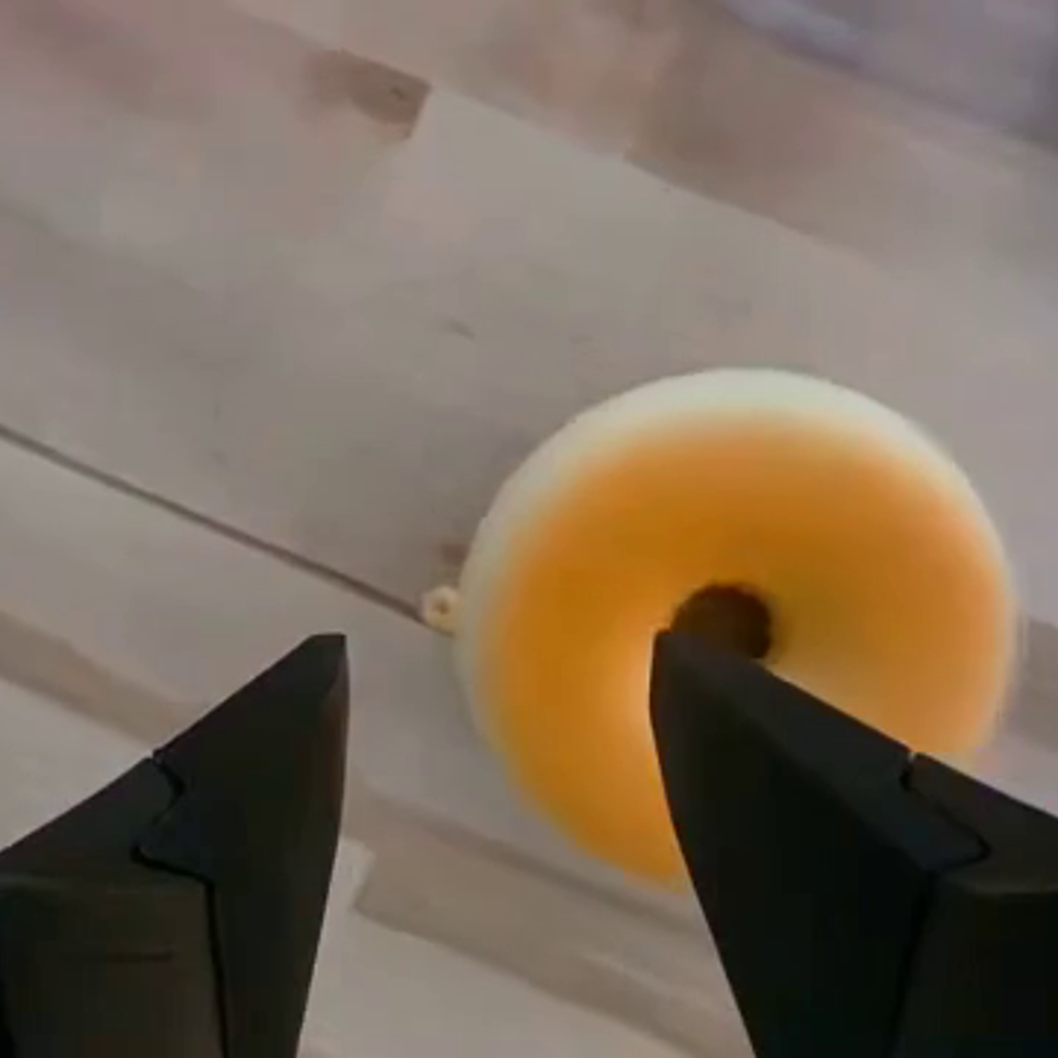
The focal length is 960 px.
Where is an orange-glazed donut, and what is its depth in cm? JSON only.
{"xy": [739, 504], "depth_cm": 14.2}
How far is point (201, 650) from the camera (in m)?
0.18
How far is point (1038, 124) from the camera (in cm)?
15.5
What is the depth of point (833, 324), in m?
0.16
